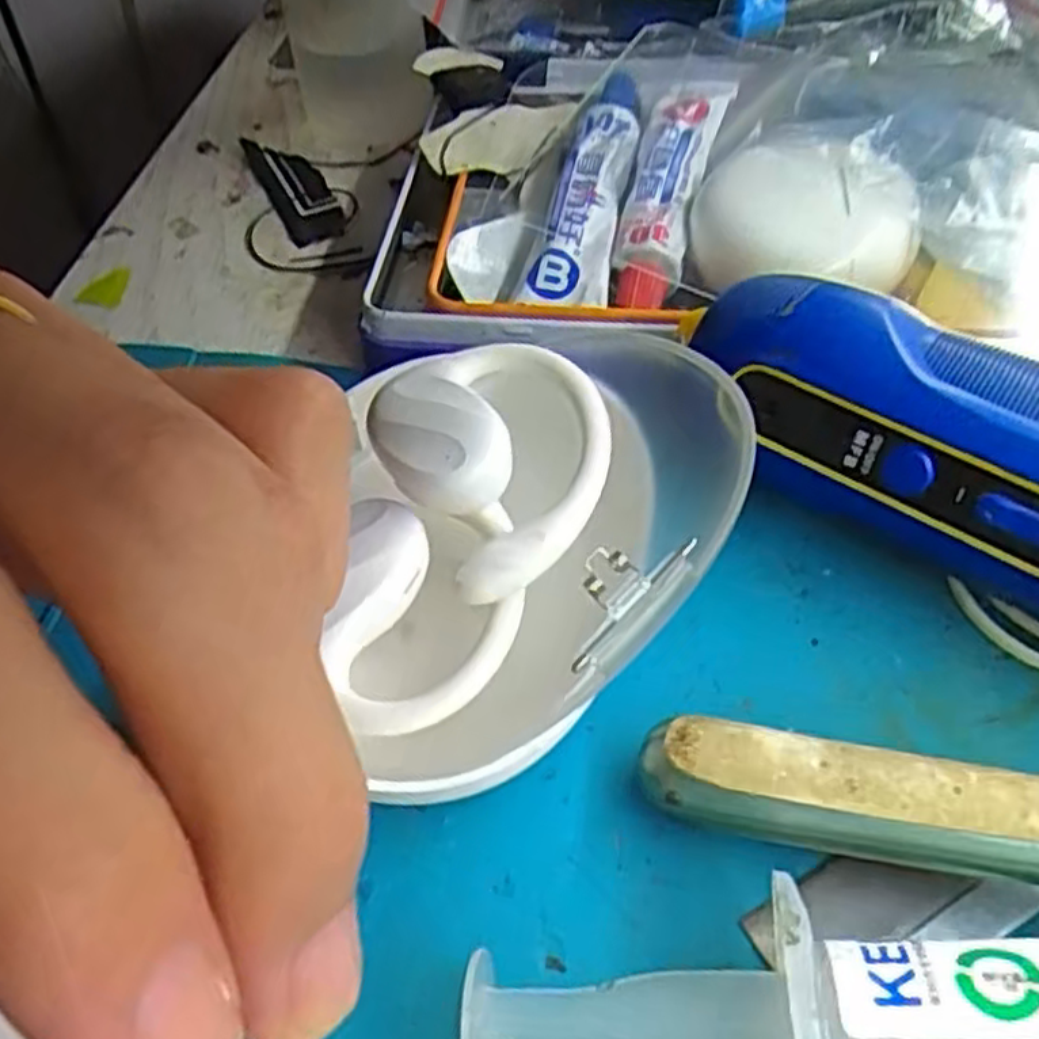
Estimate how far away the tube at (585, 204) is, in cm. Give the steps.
Edge pixels: (613, 73), (569, 303)
Real size ≈ 5.4 cm
Size in pixels = sqrt((613 - 569)^2 + (303 - 73)^2) = 234 px
Focal length ≈ 930 px
Distance = focal length * real size / size in pixels = 930 * 5.4 / 234 = 21.5 cm
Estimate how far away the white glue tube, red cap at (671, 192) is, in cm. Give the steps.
Edge pixels: (698, 82), (630, 308)
Real size ≈ 5.3 cm
Size in pixels = sqrt((698 - 630)^2 + (308 - 82)^2) = 236 px
Distance = focal length * real size / size in pixels = 930 * 5.3 / 236 = 20.9 cm
